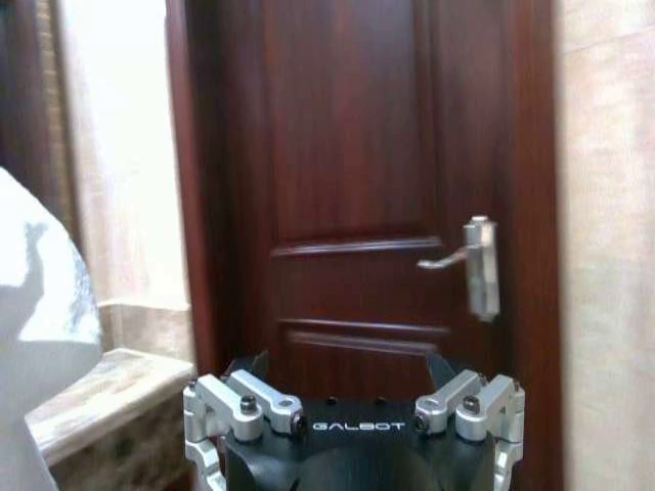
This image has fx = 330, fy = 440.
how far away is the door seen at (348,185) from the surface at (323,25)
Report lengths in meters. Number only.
0.263
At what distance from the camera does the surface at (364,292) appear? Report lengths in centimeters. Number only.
71.6
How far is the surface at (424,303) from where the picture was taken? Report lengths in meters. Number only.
0.652
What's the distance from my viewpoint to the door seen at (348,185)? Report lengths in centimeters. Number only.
71.6
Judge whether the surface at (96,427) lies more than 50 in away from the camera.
nope
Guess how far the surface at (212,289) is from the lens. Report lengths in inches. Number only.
32.6
